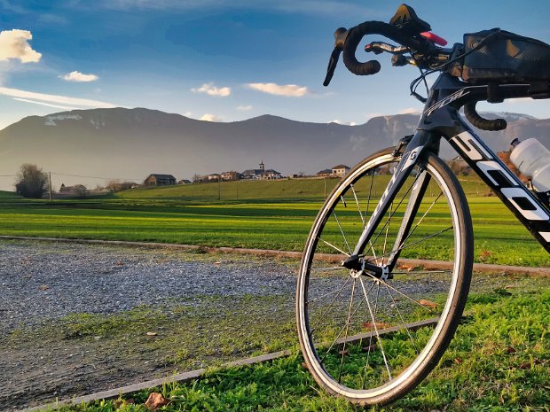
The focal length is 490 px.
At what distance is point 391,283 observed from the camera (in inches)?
252

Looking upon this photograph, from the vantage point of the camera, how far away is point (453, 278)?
7.28ft

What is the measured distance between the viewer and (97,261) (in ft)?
29.6

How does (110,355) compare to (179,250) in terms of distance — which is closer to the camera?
(110,355)

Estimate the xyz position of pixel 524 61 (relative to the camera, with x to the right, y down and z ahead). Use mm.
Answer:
(1173, -679, 2291)

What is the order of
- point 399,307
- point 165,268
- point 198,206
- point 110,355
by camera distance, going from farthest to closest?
point 198,206 → point 165,268 → point 399,307 → point 110,355

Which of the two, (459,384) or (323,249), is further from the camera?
(323,249)

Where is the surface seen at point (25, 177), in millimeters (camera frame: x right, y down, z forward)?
(-39871, -4532, 77875)

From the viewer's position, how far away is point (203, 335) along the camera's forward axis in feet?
13.9

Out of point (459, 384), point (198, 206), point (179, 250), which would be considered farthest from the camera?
point (198, 206)

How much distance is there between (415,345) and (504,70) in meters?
2.07

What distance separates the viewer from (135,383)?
3.16m

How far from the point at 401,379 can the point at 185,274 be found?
551 centimetres

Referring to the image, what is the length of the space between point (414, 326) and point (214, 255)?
19.7ft

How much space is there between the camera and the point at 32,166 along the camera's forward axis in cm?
7819

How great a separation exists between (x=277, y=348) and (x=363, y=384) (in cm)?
112

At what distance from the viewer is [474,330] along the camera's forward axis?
155 inches

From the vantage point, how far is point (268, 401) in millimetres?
2801

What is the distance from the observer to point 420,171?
272 cm

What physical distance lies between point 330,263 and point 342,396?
5556 mm

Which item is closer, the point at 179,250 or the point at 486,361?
the point at 486,361

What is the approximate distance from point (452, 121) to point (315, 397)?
5.61 ft

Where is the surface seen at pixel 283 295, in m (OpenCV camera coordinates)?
(0.10, 1.08, 5.88)
